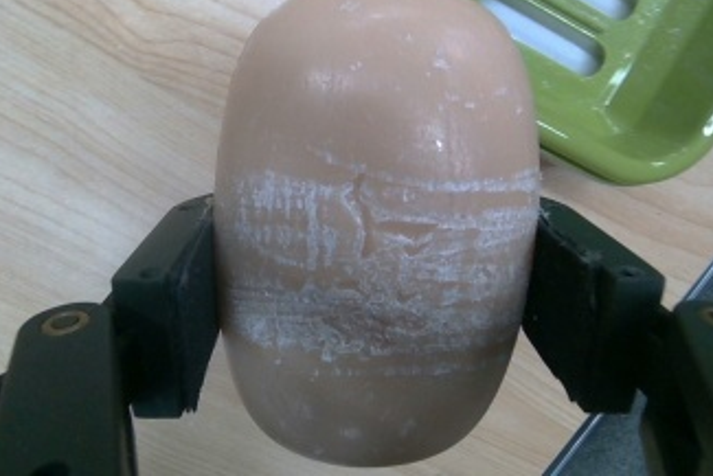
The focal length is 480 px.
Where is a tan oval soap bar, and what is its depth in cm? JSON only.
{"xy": [376, 187], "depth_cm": 6.8}
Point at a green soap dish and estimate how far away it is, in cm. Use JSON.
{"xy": [648, 29], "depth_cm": 14.1}
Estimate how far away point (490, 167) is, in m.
0.071
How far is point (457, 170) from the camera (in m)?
0.069
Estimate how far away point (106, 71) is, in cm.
14.4
